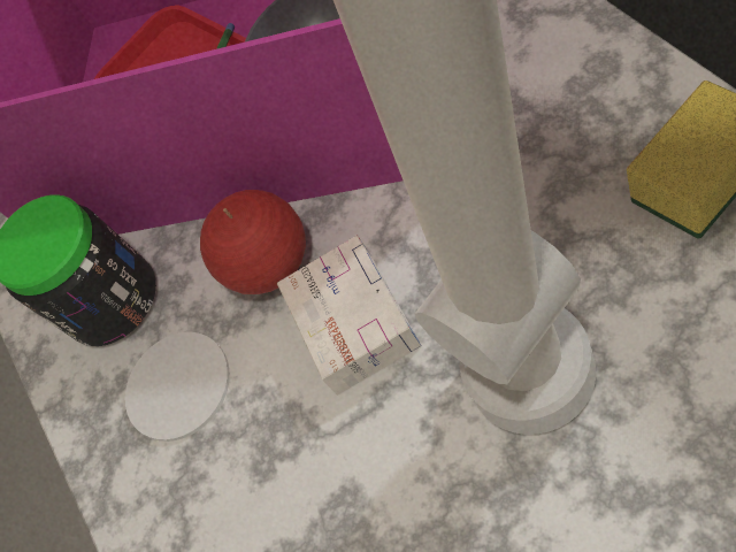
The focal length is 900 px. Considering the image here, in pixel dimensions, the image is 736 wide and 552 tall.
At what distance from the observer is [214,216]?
2.123 feet

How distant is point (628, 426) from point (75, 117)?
0.42 metres

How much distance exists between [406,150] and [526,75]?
41.4cm

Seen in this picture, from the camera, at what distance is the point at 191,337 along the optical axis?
68.6cm

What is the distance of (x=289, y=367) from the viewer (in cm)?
65.0

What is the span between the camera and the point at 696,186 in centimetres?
56.6

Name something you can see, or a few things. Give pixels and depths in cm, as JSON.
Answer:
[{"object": "sponge", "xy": [690, 162], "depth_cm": 57.5}, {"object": "box", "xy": [347, 315], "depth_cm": 61.8}, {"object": "jar", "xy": [75, 270], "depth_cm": 63.9}, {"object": "coaster", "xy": [177, 386], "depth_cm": 66.9}]

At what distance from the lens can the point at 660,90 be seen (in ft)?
2.15

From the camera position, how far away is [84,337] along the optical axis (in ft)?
2.28

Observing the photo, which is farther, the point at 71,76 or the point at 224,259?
the point at 71,76

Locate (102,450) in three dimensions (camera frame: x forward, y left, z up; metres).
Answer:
(0.669, 0.196, -0.129)

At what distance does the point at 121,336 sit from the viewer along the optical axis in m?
0.70

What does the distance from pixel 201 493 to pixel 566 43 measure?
43.6 centimetres

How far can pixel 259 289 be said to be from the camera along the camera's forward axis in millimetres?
652

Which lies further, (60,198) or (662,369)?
(60,198)

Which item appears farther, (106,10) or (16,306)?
(106,10)

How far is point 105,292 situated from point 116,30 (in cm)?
34.8

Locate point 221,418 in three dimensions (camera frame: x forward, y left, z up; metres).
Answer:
(0.649, 0.105, -0.102)
